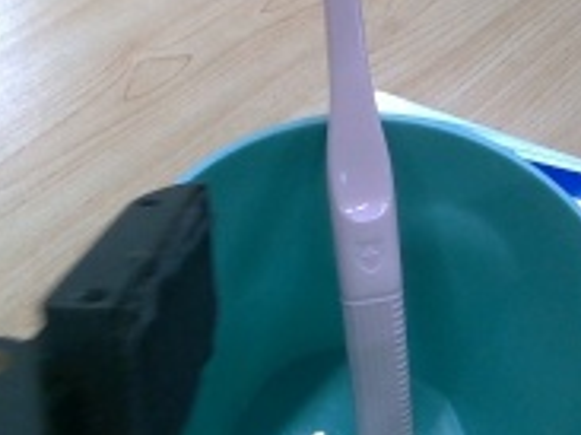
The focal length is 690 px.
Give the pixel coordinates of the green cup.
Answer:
(411, 388)

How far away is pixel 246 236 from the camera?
0.146 meters

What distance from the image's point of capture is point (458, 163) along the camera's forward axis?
13.1cm

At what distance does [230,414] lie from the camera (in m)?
0.178

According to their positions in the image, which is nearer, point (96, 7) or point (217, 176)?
point (217, 176)

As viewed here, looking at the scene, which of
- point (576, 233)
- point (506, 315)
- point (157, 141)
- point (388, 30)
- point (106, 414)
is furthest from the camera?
point (388, 30)

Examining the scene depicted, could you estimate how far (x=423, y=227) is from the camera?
14.7cm

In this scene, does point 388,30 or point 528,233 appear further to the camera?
point 388,30

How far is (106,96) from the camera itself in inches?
10.47

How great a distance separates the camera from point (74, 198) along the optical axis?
0.242m

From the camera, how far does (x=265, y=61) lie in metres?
0.275

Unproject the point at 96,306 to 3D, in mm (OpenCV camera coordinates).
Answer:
(-19, 9, 72)

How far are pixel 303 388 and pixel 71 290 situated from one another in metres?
0.123

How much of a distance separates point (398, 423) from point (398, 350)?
0.017 metres

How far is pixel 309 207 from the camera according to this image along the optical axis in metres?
0.149

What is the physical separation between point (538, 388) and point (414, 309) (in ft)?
0.117

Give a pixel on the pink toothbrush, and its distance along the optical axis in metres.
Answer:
(363, 227), 0.125 metres

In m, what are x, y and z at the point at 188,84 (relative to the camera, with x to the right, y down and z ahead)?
(-0.037, -0.050, 0.269)

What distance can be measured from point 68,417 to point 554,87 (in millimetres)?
243
